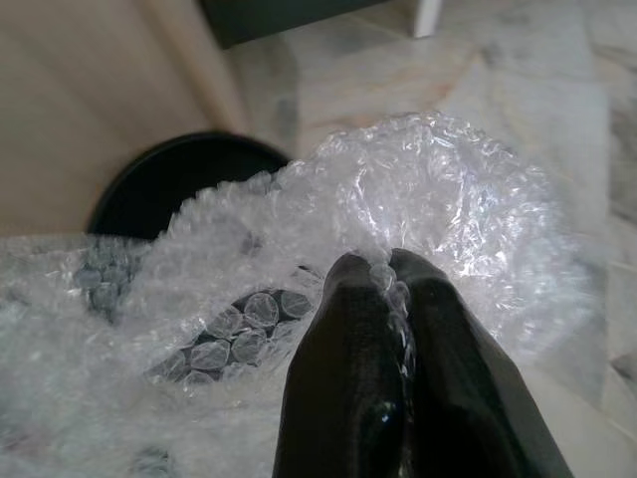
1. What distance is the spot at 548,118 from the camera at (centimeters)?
81.8 cm
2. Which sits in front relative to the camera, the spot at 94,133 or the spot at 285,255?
The spot at 285,255
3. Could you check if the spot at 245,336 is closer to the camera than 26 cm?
Yep
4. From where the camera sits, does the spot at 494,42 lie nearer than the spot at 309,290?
Nope
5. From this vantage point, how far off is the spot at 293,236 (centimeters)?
12.3 cm
